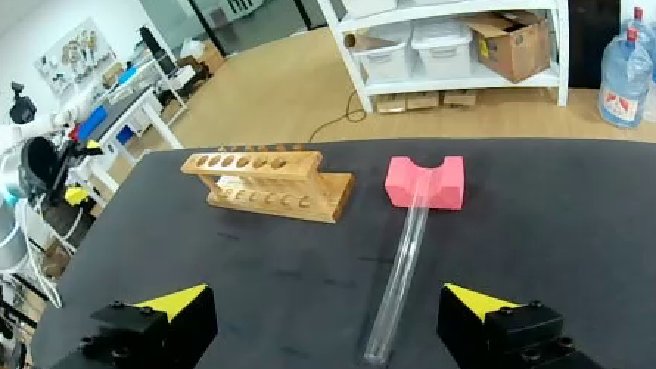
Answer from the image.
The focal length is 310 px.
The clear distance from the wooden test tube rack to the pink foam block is 6 cm.
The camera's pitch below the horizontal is 43 deg.
